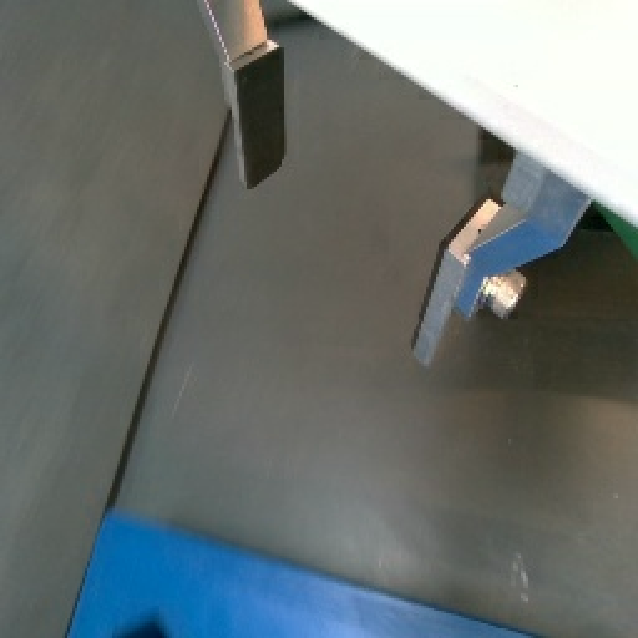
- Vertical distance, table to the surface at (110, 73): 73 mm
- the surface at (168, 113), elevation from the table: 39 mm
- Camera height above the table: 214 mm
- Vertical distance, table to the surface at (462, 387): 0 mm
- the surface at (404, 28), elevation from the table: 163 mm
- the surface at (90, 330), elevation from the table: 38 mm
